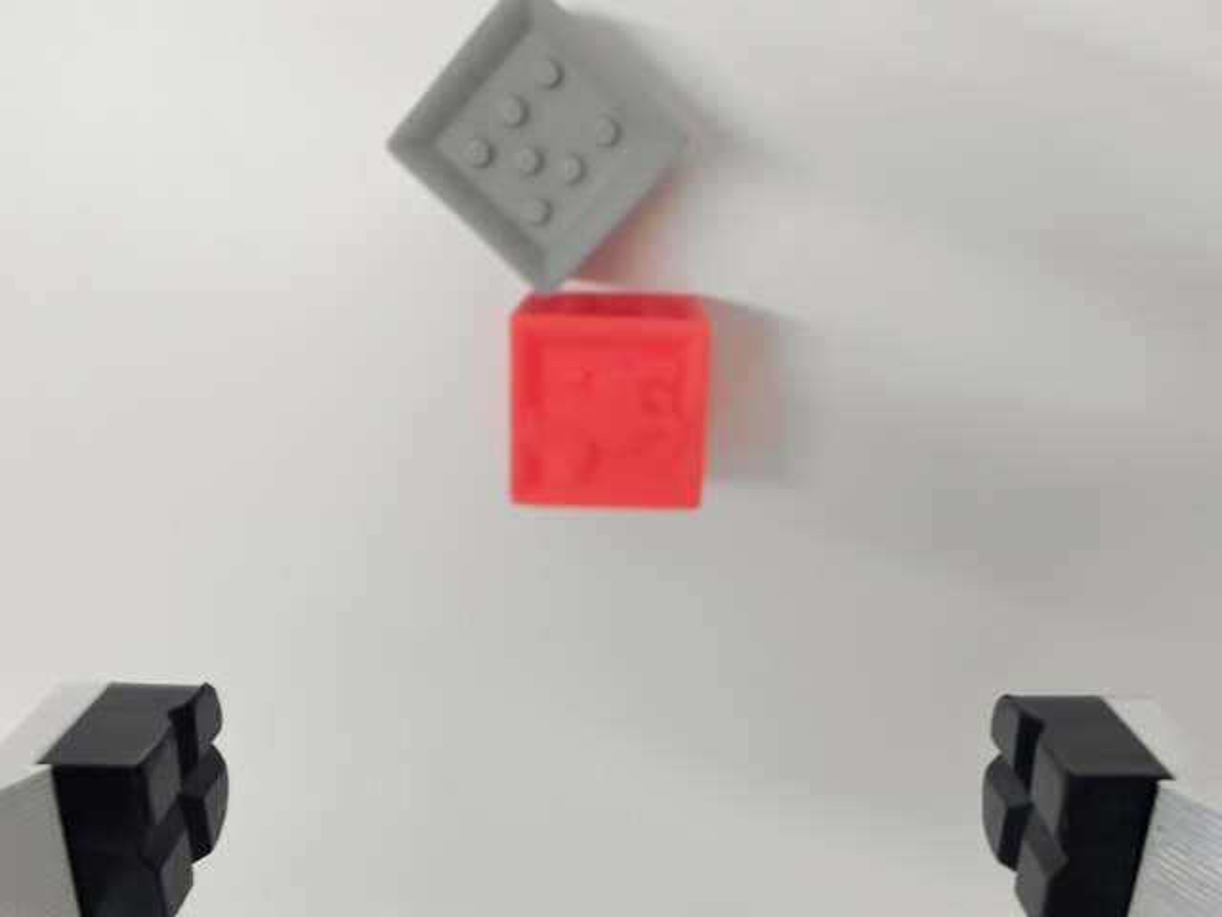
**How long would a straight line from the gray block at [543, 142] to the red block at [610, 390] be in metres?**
0.066

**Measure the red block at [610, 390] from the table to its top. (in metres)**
0.053

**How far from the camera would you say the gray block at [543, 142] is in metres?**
0.247

